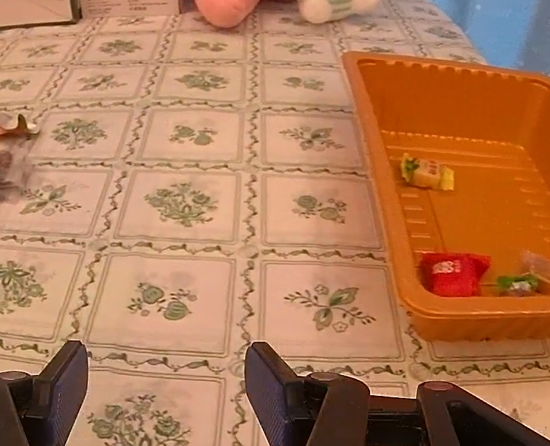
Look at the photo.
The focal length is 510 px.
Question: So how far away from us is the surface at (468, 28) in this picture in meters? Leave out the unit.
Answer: 0.853

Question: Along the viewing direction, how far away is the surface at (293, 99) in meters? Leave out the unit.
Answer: 0.478

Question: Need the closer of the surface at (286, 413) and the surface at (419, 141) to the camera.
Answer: surface at (286, 413)

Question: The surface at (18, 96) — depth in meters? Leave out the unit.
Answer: 0.464

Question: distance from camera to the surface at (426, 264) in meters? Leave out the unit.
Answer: 0.333

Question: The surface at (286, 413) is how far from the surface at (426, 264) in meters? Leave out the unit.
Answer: 0.259

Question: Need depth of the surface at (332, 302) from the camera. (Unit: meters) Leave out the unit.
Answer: 0.314

